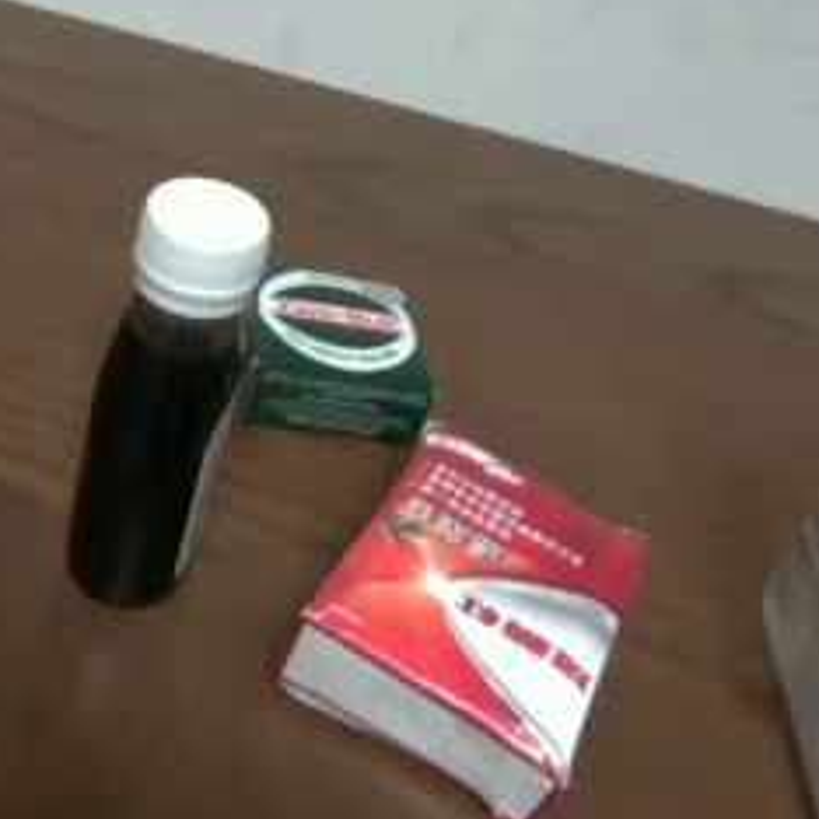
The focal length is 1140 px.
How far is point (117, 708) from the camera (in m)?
0.276
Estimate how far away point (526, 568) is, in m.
0.295
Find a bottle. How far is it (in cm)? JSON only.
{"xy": [162, 411], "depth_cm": 26.7}
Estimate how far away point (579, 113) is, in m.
0.611
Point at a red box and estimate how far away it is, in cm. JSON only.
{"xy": [449, 652], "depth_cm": 26.8}
